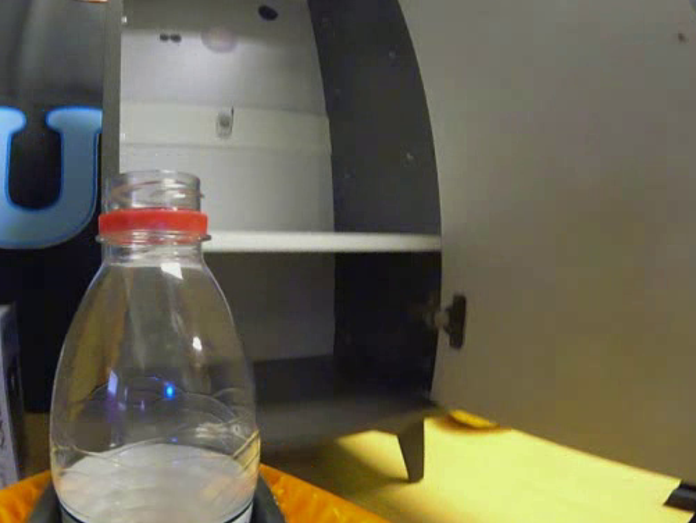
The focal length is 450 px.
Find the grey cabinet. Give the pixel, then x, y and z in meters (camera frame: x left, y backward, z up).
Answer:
(239,242), at (0.088, -0.355, 0.017)

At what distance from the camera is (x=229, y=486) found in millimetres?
96

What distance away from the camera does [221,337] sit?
0.106m

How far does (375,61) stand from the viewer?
584mm

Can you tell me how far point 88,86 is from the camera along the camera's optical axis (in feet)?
2.194

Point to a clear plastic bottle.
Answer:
[156,423]

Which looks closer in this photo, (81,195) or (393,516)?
(393,516)

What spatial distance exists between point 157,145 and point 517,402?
57.6 centimetres

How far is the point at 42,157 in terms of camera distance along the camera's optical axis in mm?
613

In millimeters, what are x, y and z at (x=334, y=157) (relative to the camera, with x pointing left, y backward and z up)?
(15, -715, 188)

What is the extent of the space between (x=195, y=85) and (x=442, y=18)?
1.285ft

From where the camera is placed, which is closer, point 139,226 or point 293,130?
point 139,226

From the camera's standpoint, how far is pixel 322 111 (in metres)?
0.720

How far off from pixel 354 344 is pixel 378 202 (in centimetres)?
22.9

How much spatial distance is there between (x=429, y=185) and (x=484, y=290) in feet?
0.508

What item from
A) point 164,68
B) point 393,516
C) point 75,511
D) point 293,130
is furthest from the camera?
point 293,130

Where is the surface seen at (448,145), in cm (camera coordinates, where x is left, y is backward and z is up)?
(-12.1, -47.7, 13.9)

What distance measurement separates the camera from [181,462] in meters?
0.089

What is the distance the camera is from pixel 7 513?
0.244 feet
